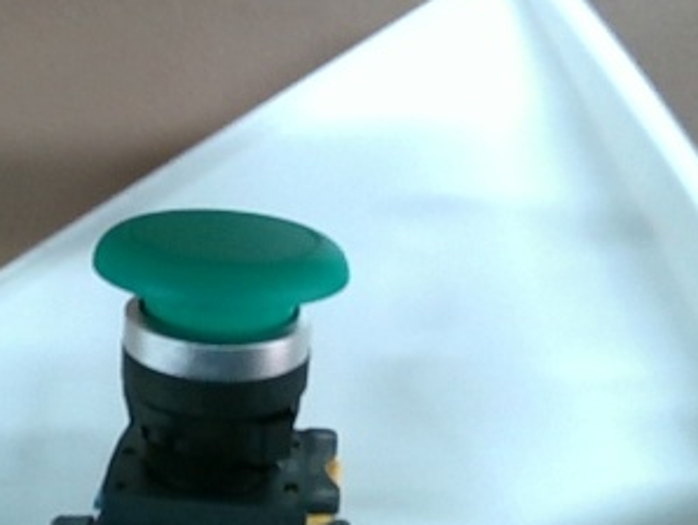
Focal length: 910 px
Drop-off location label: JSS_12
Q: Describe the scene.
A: A push button with a mushroom-shaped cap, a metallic ring and a dark base is in the lower left. Behind it is a bright, pale surface with a raised edge on the right. A brownish area shows in the upper corners.
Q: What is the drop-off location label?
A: JSS_12
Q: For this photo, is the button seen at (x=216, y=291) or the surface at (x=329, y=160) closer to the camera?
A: The button seen at (x=216, y=291)
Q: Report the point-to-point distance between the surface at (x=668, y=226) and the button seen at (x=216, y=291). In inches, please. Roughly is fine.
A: Approx. 8in
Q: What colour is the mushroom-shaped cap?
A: Green
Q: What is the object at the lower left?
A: It is a push button switch.
